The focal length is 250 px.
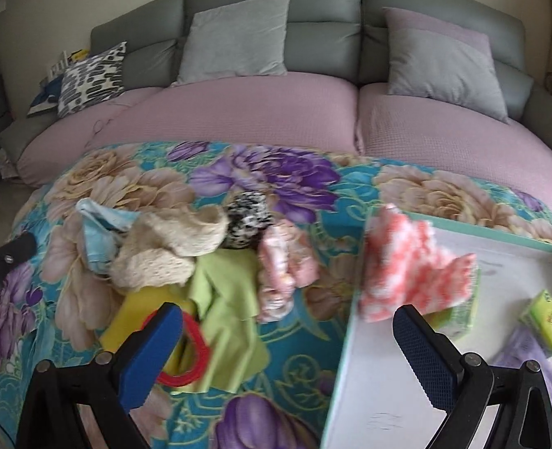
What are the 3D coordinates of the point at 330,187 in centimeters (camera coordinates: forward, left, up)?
(30.9, -6.8, 4.7)

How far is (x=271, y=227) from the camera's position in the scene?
0.666 feet

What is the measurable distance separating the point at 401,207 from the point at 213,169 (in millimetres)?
260

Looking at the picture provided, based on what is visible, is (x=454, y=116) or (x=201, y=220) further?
(x=454, y=116)

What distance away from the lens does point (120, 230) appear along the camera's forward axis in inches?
9.77

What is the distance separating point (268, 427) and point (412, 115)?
61.1cm

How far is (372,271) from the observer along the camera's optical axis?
184mm

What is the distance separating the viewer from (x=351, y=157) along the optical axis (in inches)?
14.33

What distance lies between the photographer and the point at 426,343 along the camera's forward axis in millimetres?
72

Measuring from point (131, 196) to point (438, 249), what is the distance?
39.0 centimetres

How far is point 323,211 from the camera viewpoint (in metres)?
0.280

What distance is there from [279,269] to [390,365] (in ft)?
0.386

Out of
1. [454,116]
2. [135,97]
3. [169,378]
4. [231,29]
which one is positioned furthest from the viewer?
[135,97]

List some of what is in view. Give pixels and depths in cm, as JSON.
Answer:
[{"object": "pink cloth", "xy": [413, 265], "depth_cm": 17.1}]

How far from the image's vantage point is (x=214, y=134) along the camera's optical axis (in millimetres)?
447

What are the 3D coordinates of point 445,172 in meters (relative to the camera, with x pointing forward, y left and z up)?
(0.326, -0.265, 0.084)

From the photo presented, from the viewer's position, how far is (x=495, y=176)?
0.332m

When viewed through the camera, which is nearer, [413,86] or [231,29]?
[413,86]
